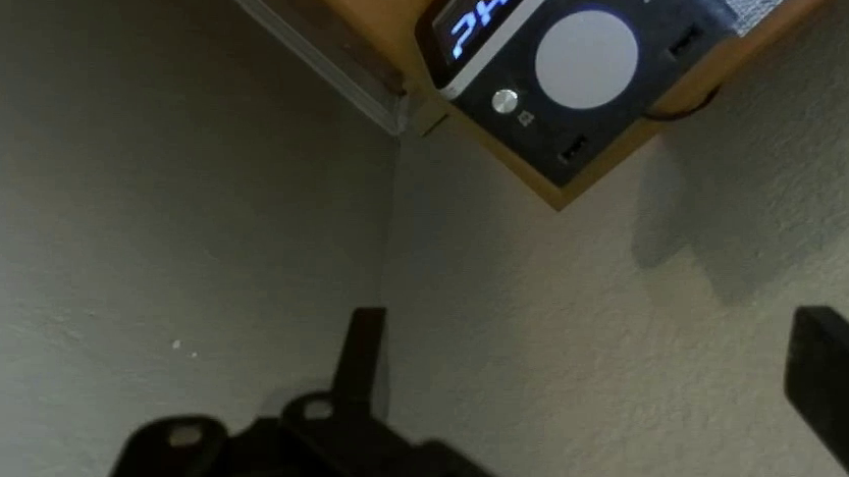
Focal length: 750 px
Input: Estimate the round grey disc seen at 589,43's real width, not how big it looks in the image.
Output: That'd be about 3.9 cm.
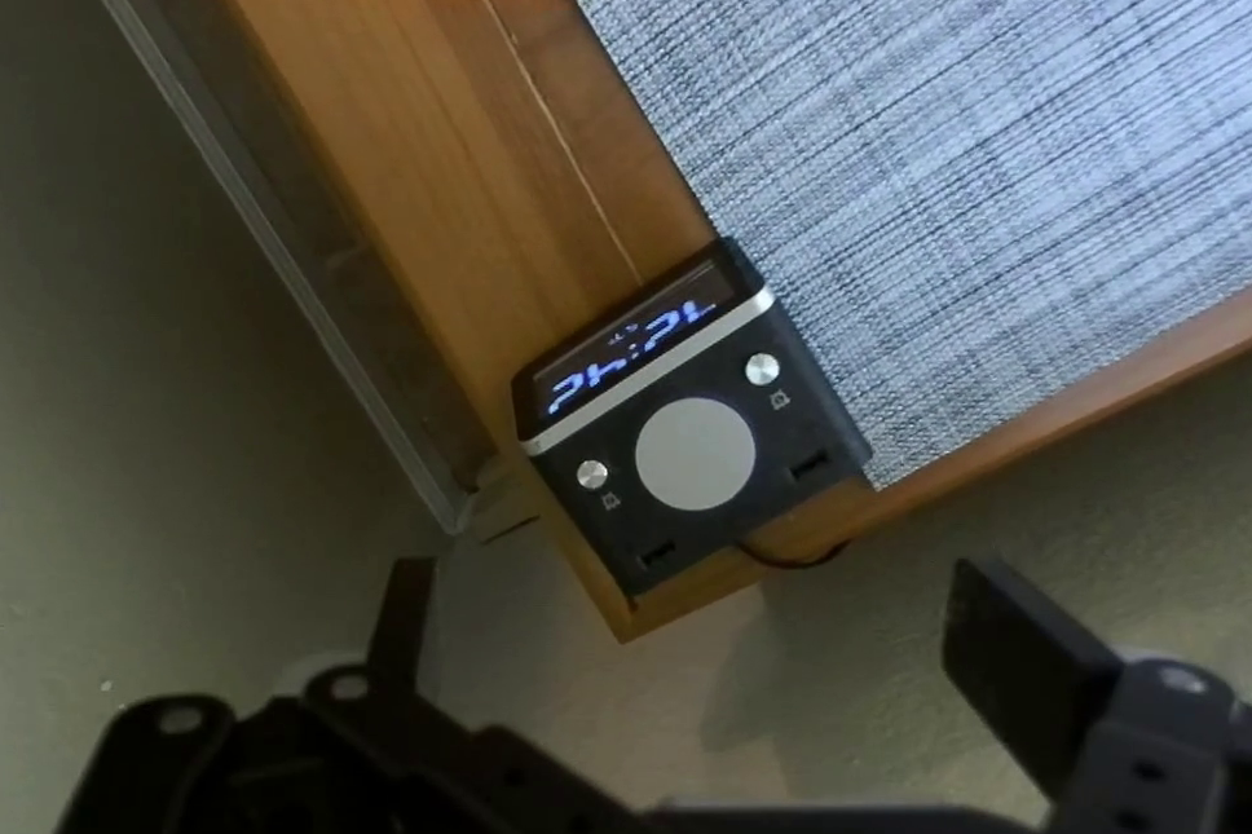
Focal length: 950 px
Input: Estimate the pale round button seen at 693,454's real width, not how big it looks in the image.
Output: That'd be about 3.9 cm.
